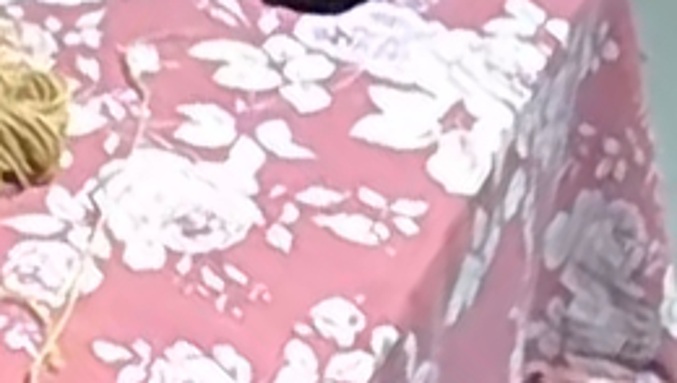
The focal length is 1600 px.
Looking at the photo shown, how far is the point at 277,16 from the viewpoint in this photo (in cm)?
68.4

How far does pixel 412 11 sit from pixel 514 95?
7.1 cm

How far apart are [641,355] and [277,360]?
1.292ft

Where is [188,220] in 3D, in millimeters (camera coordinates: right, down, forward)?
(-52, 10, 557)

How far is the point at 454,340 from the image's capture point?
0.619m

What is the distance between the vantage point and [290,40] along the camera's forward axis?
671 millimetres

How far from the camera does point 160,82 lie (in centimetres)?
63.5

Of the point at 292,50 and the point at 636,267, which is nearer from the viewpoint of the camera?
the point at 292,50

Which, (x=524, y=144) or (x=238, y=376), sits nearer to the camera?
(x=238, y=376)

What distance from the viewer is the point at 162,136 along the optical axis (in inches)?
23.69

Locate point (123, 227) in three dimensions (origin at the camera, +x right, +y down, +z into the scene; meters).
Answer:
(-0.075, 0.013, 0.556)

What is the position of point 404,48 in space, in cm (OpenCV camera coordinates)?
(2.8, -6.0, 67.0)

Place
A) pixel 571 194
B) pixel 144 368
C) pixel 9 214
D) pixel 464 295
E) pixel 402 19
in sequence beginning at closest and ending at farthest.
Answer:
pixel 144 368, pixel 9 214, pixel 464 295, pixel 402 19, pixel 571 194

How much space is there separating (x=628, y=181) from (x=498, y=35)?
16.1cm

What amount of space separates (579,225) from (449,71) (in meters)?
0.195

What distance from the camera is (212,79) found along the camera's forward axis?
0.639 metres

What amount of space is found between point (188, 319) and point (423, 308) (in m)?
0.086

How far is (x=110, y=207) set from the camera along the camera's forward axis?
0.565 meters

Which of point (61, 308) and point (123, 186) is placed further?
point (123, 186)

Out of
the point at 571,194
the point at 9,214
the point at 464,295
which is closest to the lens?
the point at 9,214

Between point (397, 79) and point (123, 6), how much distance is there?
12.5 centimetres

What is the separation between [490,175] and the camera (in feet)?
1.976

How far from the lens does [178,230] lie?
553 mm
